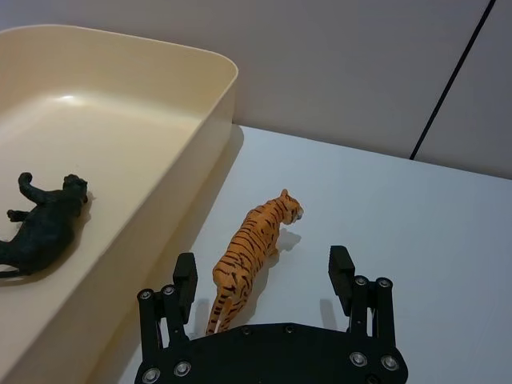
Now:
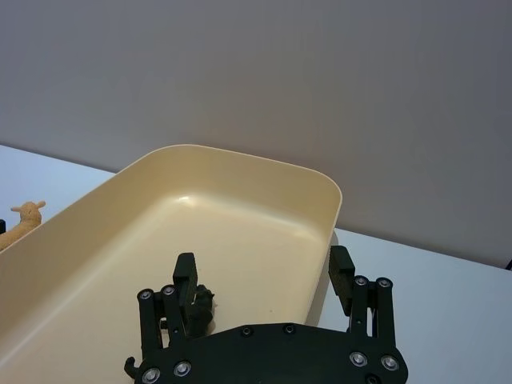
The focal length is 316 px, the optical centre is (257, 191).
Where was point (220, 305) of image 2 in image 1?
[100, 199]
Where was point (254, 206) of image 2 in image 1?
[150, 102]
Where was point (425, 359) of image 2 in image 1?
[317, 235]
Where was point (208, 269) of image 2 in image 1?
[89, 165]
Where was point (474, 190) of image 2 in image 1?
[374, 70]
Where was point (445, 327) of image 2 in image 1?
[340, 207]
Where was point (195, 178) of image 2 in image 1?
[78, 72]
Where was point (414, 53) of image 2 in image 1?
out of view
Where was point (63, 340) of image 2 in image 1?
out of view
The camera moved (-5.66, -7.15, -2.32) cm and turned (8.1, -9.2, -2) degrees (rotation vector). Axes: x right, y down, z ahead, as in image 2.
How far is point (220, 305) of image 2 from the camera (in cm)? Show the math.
In image 1: (100, 199)
Lens distortion: small
Without the rotation = (100, 199) rotated by (-8.1, 9.2, 2) degrees = (157, 238)
Disparity in y = 238 - 305 = -67 px
Pixels from centre = 238 - 191 = 47 px
Depth = (focal length * move down - pixels from centre * move ahead) / disparity = (316 * (-7.15) - 47 * (-2.32)) / (-67) = (-2259.4 - (-109.04)) / (-67) = -2150.36 / (-67) = 32.1 cm
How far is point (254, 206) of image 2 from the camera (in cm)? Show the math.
In image 1: (150, 102)
Lens distortion: small
Without the rotation = (150, 102) rotated by (-8.1, 9.2, 2) degrees = (209, 149)
Disparity in y = 149 - 206 = -57 px
Pixels from centre = 149 - 191 = -42 px
Depth = (focal length * move down - pixels from centre * move ahead) / disparity = (316 * (-7.15) - (-42) * (-2.32)) / (-57) = (-2259.4 - 97.44) / (-57) = -2356.84 / (-57) = 41.3 cm
